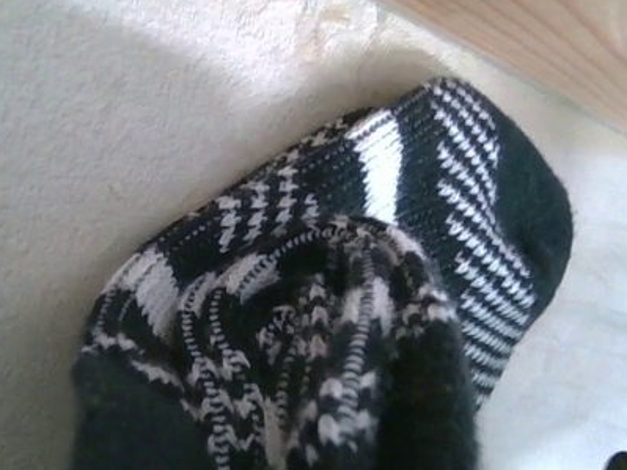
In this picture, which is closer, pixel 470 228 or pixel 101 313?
pixel 101 313

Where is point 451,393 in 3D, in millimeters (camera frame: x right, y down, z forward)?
(16, 19, 75)

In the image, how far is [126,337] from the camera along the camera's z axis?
82mm

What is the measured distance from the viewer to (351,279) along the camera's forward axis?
0.09 m

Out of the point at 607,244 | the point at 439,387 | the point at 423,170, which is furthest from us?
the point at 607,244

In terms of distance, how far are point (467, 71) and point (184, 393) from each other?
114 millimetres

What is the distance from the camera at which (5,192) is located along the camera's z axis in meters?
0.08

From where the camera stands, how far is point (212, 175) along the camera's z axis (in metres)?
0.10

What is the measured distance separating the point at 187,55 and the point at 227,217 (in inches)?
1.03

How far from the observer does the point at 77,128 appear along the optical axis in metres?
0.08

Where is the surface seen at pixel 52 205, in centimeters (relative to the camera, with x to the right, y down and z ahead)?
(-3.6, -0.4, 8.1)

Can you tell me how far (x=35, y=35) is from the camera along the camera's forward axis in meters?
0.07

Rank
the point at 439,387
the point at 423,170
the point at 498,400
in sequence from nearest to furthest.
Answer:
the point at 439,387 → the point at 423,170 → the point at 498,400

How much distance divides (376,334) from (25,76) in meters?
0.06

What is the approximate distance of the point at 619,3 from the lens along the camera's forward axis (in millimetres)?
111

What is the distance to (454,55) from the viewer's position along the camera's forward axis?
0.15 meters

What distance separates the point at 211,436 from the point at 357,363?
2.1cm

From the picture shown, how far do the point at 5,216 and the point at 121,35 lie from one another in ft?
0.10

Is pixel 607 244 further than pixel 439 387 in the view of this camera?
Yes

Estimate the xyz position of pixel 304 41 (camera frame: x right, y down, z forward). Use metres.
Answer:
(-0.002, -0.036, 0.112)

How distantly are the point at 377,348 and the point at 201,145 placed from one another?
43 mm

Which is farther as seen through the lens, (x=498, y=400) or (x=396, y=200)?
(x=498, y=400)

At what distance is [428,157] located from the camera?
0.12m
